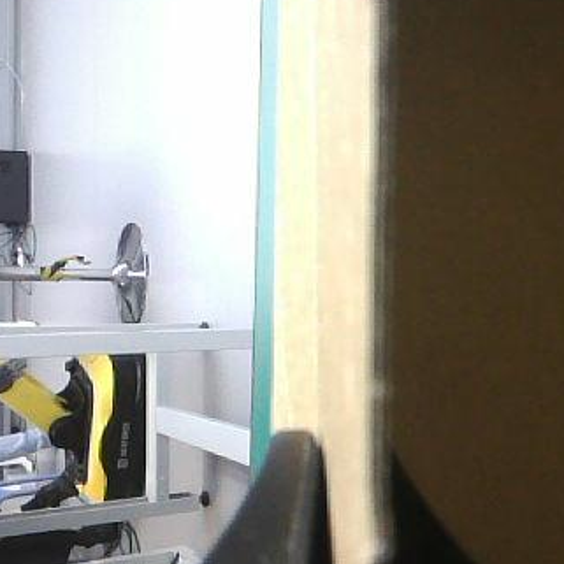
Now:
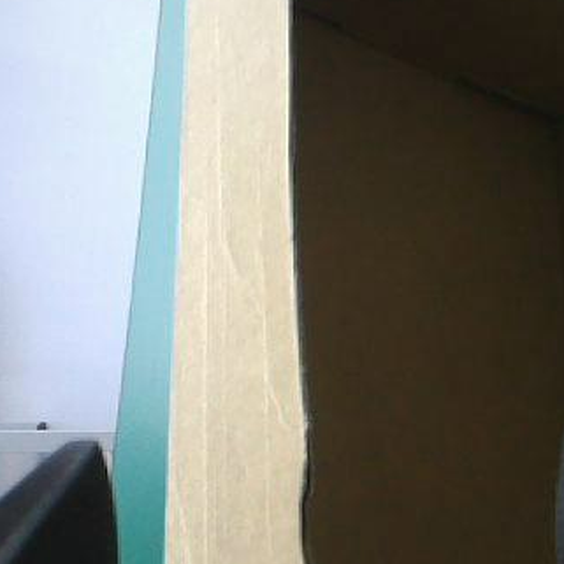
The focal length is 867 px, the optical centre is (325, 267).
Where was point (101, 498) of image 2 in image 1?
on the gripper
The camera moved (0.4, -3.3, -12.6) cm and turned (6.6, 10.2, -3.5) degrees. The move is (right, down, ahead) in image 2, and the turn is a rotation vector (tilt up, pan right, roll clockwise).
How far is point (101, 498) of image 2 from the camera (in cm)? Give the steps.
In image 1: it moves with the camera, so can't triangulate
Depth by eye: about 11.2 cm
